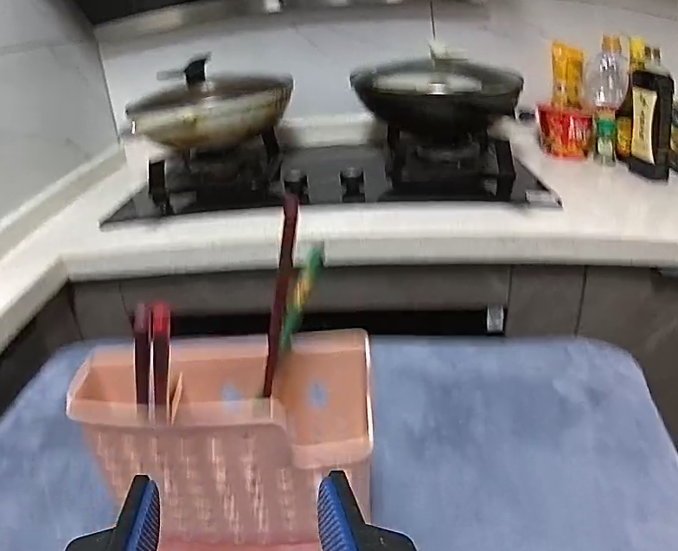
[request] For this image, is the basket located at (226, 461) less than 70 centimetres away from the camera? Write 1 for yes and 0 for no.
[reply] 1
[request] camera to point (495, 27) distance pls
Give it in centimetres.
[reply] 111.2 centimetres.
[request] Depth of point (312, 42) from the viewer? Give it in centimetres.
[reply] 115.3 centimetres.
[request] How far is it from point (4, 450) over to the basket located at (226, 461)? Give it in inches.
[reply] 12.4 inches.
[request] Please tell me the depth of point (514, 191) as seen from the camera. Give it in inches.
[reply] 32.9 inches.
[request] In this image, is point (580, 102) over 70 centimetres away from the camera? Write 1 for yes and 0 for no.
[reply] 1
